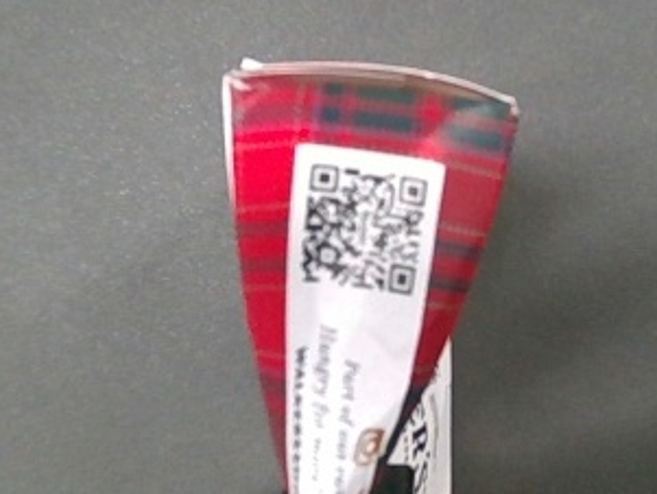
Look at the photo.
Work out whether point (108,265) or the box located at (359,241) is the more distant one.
point (108,265)
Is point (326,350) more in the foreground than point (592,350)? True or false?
true
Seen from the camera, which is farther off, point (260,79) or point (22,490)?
point (22,490)
